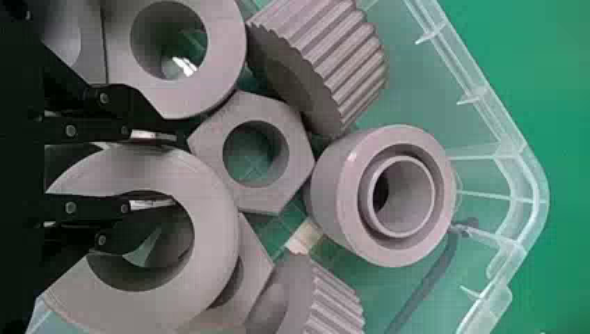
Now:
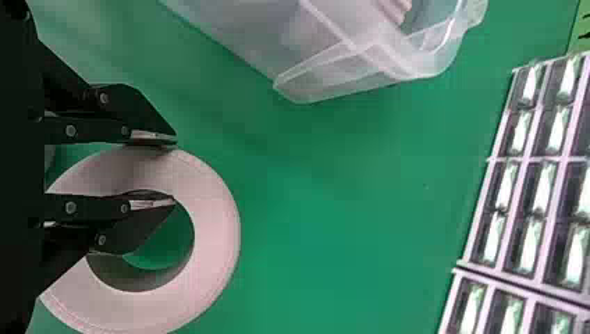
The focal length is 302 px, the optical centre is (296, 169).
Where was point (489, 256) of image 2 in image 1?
out of view
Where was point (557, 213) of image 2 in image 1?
out of view
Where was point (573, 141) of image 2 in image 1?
out of view
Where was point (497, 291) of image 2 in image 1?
out of view
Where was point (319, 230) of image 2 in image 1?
out of view
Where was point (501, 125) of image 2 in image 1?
out of view
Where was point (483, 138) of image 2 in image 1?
out of view
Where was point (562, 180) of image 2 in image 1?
out of view
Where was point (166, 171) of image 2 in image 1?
moved
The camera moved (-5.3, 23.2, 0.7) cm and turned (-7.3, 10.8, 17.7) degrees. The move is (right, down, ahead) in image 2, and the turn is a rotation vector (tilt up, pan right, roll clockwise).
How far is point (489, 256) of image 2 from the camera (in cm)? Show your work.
Match in image 1: out of view, so can't triangulate
Estimated depth ≈ 38.9 cm
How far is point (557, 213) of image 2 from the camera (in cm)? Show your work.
Match in image 1: out of view, so can't triangulate
Estimated depth ≈ 35.0 cm
